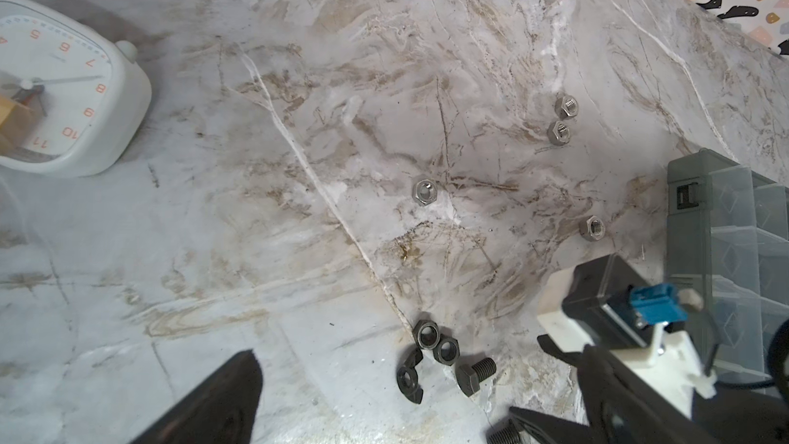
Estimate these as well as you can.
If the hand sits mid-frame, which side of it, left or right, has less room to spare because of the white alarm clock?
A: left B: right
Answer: A: left
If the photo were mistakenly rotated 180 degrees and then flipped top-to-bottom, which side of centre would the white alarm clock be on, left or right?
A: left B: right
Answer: B: right
